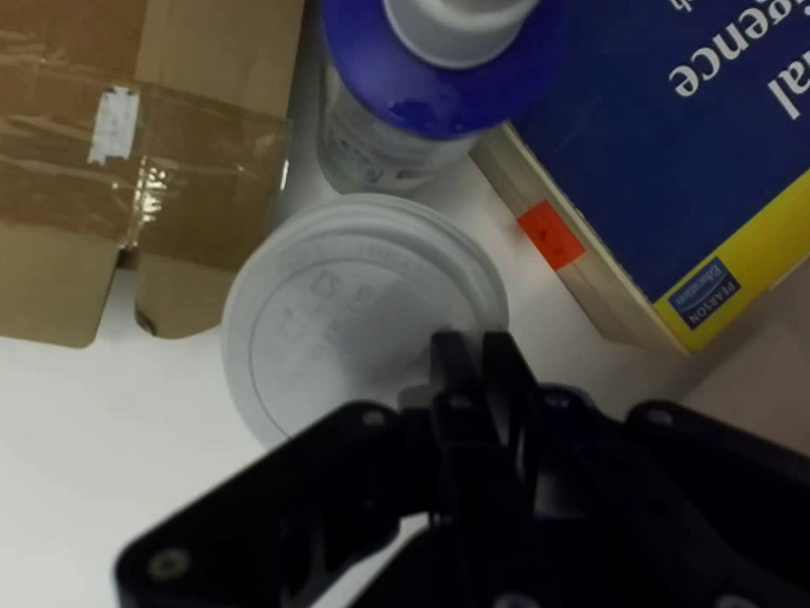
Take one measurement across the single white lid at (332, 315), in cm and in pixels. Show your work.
True size ≈ 8.2 cm
Edge pixels: (227, 382), (463, 234)
Size in pixels = √((463 - 227)² + (382 - 234)²) = 279 px
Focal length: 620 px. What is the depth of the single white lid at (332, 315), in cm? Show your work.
Distance = focal length · true size / size in pixels = 620 · 8.2 / 279 = 18.2 cm
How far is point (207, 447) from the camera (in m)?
0.260
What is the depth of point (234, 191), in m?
0.204
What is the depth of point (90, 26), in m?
0.195
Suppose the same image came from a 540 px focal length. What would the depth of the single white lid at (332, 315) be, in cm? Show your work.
Distance = focal length · true size / size in pixels = 540 · 8.2 / 279 = 15.9 cm
